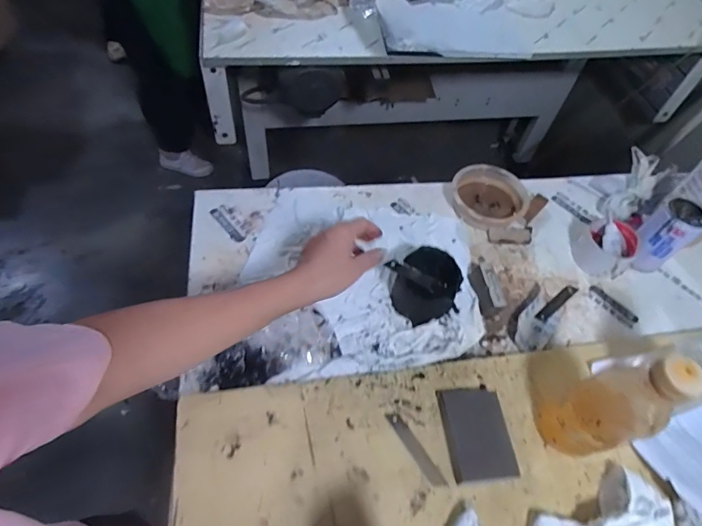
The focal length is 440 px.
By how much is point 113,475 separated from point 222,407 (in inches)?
38.73

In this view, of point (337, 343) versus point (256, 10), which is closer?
point (337, 343)

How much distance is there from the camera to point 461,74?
150.3 cm

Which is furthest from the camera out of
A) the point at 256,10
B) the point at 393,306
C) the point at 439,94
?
the point at 439,94

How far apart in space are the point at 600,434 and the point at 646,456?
131 millimetres

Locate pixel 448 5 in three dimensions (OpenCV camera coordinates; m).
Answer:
(0.249, -0.657, 1.131)

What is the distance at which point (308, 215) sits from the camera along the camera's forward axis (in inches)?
29.13

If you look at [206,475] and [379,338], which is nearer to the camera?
[206,475]

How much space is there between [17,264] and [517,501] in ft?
5.93

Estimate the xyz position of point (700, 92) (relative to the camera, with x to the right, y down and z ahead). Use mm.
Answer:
(1000, -487, 1269)

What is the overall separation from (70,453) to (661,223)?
1526 millimetres

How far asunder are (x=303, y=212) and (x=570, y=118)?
4.750 ft

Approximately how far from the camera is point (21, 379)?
0.28m

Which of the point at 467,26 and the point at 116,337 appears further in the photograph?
the point at 467,26

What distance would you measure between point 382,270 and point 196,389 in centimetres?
30.4

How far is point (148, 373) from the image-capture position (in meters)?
0.41

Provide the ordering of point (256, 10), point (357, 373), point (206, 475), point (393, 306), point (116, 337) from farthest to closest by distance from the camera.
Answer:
point (256, 10) > point (393, 306) > point (357, 373) > point (206, 475) > point (116, 337)

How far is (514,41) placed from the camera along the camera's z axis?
1065mm

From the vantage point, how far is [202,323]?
0.43 metres

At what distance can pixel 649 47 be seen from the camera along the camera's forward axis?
3.615 feet

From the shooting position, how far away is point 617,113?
5.006 feet

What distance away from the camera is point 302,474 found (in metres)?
0.51

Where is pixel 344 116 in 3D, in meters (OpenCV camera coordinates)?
(-0.022, -0.539, 1.638)
